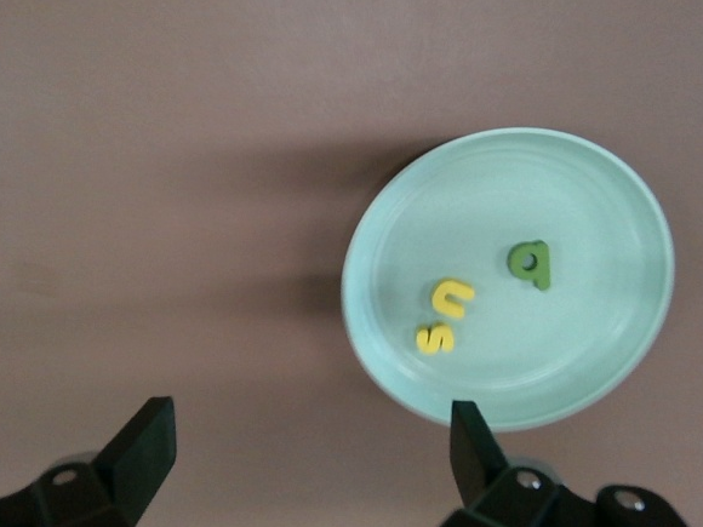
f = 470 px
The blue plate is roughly 196 millimetres across.
